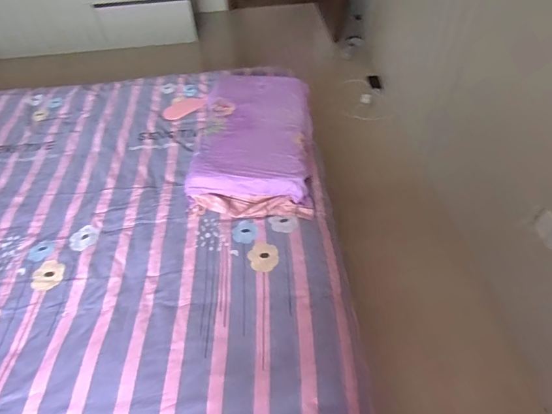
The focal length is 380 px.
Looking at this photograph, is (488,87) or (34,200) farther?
(488,87)

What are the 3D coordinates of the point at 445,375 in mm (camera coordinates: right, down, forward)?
(821, 816, 1832)

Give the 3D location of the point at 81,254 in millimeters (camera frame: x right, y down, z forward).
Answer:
(-524, 129, 1019)

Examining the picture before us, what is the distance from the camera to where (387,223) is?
2.07 metres

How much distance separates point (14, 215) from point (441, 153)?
5.808 feet

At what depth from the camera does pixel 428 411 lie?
1805 millimetres

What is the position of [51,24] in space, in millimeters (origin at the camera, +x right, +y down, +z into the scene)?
(-1291, -1052, 2182)

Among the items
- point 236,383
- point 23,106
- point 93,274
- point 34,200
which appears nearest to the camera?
point 236,383

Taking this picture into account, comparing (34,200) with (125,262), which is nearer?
(125,262)

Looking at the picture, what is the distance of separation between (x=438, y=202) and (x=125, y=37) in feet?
6.96

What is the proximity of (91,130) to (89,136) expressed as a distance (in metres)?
0.03

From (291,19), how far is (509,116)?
170.1 cm

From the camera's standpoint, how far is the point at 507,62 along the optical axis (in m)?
1.43

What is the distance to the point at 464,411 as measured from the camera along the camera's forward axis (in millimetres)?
1701

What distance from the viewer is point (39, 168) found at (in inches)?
48.97

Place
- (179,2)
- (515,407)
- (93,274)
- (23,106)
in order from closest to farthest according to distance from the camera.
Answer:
(93,274), (23,106), (515,407), (179,2)

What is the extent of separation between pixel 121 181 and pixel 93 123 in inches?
13.96

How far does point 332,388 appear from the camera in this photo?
774 mm

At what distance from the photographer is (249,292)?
3.028ft

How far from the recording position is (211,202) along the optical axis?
108.8 cm

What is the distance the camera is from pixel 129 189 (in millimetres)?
1164

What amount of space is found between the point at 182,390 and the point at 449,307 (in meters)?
1.55

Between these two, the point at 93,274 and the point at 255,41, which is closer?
the point at 93,274
